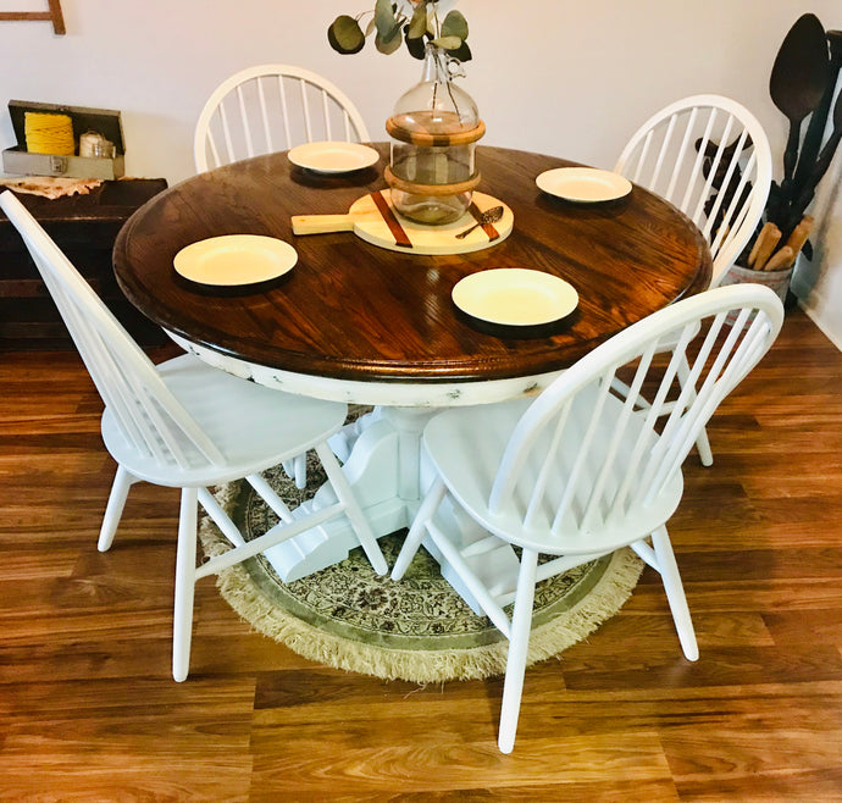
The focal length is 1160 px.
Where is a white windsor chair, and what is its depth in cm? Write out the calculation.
Pixel: (586, 464)
Edges: (461, 585), (762, 288)
Size in the image = √((762 - 461)² + (585 - 288)²) = 423 px
True size ≈ 78.7 cm
Distance from the camera = focal length · true size / size in the image = 1160 · 78.7 / 423 = 215.8 cm
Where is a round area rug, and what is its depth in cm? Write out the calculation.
Pixel: (404, 607)
Edges: (217, 577), (594, 629)
Size in the image = √((594 - 217)² + (629 - 577)²) = 381 px
True size ≈ 84.0 cm
Distance from the camera = focal length · true size / size in the image = 1160 · 84.0 / 381 = 255.7 cm
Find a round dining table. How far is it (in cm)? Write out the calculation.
Pixel: (397, 304)
Edges: (148, 314), (709, 280)
Size in the image = √((709 - 148)² + (314 - 280)²) = 562 px
True size ≈ 108.2 cm
Distance from the camera = focal length · true size / size in the image = 1160 · 108.2 / 562 = 223.3 cm
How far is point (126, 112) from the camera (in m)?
3.47
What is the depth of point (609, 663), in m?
2.48
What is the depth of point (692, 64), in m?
3.55
